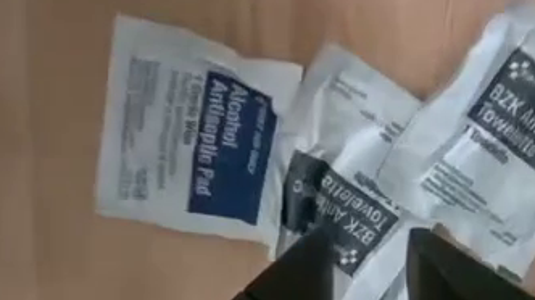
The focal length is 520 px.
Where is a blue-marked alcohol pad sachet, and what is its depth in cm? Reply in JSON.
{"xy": [200, 100], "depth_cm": 12.6}
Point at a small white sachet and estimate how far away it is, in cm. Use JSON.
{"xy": [514, 139], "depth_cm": 13.1}
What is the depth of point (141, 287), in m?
0.137
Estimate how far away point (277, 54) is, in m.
0.127
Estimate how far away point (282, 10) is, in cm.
12.5
